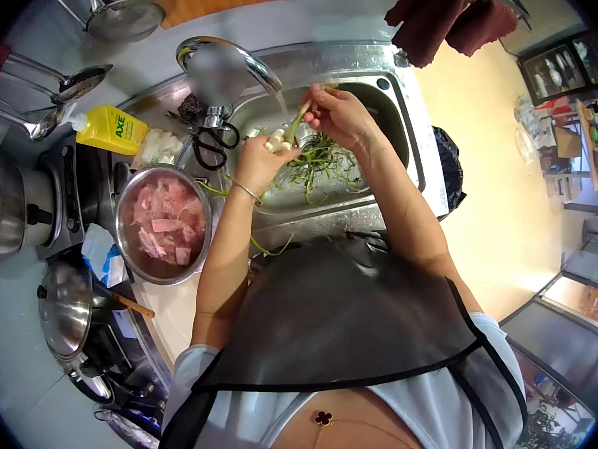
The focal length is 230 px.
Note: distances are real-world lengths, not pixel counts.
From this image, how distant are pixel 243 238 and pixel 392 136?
0.507 m

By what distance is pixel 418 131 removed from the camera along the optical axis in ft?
1.693

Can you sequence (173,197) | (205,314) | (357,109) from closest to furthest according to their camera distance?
(357,109)
(205,314)
(173,197)

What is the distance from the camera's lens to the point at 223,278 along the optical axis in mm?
301

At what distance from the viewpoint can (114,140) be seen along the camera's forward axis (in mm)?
345

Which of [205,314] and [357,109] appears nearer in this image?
[357,109]

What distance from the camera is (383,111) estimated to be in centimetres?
57.8

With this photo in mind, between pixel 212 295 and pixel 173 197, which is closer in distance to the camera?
pixel 212 295

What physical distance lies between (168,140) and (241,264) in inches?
14.87

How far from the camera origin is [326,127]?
318mm

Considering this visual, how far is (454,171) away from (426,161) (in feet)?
1.766

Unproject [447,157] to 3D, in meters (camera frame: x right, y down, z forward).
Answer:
(0.689, -0.315, 0.875)

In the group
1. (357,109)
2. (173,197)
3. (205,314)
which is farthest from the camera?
(173,197)

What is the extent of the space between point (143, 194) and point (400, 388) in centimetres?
55.4

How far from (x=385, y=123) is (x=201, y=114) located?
49.9 cm

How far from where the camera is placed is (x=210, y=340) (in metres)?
0.239

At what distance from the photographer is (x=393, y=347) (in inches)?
6.58

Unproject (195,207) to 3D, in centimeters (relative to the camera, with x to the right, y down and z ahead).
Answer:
(-21.6, -3.6, 44.6)

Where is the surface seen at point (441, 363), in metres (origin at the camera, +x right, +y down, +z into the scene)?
(0.120, 0.116, 0.139)

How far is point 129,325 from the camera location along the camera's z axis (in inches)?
20.12

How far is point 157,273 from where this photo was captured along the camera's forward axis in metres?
0.457

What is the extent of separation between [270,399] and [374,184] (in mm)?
281
